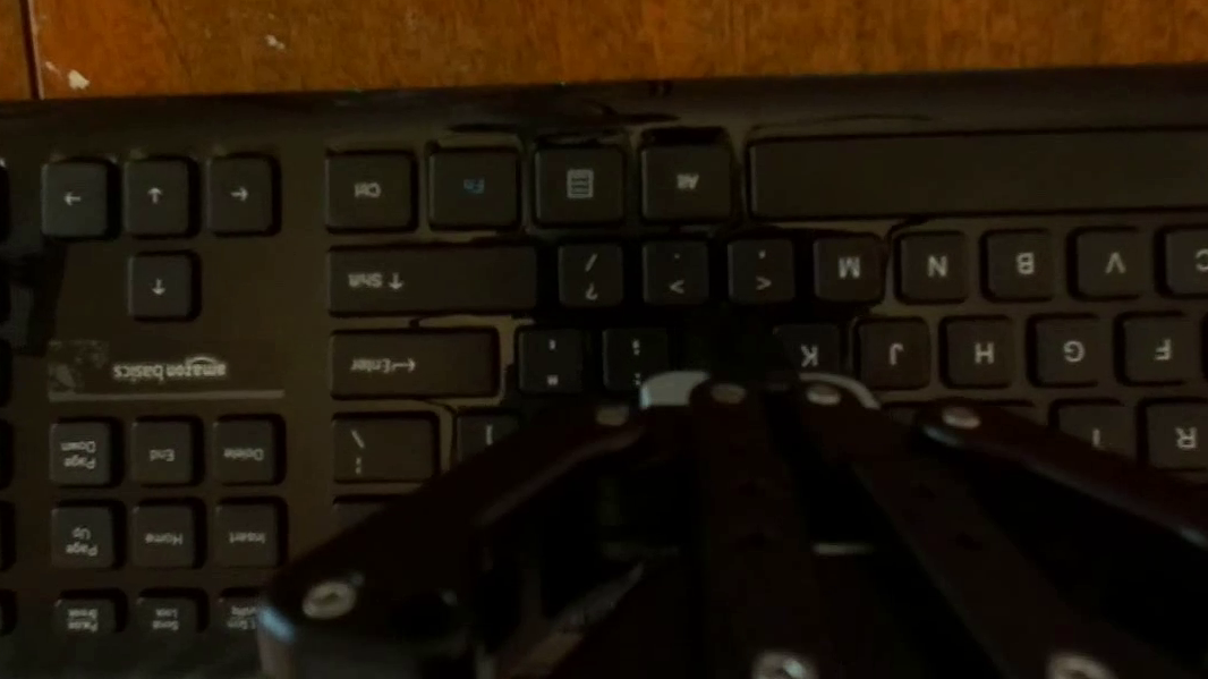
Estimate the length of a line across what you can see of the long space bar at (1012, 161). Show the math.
Actual size ≈ 1.7 cm
Opposite edges: (1012, 134), (1014, 211)
Size in pixels = √((1014 − 1012)² + (211 − 134)²) = 77 px
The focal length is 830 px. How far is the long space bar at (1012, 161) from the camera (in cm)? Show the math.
Depth = focal length × actual size ÷ size in pixels = 830 × 1.7 ÷ 77 = 18.3 cm
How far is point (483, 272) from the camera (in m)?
0.186
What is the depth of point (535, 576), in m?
0.110
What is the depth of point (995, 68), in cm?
19.6
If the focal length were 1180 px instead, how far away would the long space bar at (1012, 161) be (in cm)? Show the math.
Depth = focal length × actual size ÷ size in pixels = 1180 × 1.7 ÷ 77 = 26.1 cm
